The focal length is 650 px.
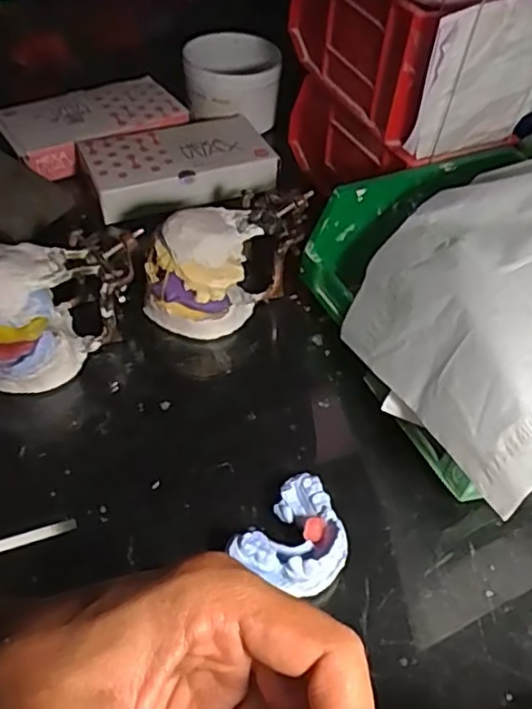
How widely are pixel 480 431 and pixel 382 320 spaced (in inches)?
4.39

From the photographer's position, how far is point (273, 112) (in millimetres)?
634

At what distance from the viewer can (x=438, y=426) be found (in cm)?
32.5

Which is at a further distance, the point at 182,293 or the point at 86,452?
the point at 182,293

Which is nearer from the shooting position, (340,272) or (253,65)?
(340,272)

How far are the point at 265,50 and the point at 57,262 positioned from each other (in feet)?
1.19

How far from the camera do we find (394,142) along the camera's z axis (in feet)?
1.48

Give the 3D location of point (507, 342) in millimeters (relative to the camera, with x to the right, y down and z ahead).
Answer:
(117, -5, 309)

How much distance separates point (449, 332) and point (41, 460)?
0.24 m

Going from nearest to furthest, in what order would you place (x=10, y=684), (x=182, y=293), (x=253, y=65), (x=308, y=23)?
(x=10, y=684), (x=182, y=293), (x=308, y=23), (x=253, y=65)

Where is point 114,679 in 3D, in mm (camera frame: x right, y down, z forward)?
(-40, 87, 167)

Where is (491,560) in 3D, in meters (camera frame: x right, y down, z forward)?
(0.124, 0.113, 0.342)

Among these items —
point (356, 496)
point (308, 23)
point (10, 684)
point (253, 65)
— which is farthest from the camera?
point (253, 65)

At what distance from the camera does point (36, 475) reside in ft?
1.23

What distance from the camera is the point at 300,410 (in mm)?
409

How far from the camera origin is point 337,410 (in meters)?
0.41

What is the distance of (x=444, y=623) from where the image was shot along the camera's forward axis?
31.9cm

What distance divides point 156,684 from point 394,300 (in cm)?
26.2

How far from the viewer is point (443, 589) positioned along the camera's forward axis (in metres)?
0.33

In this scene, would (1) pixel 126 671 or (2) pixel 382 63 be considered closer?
(1) pixel 126 671

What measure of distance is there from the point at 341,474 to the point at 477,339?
0.372ft

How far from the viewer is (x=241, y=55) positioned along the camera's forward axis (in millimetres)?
658

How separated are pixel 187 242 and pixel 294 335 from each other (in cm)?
10.2
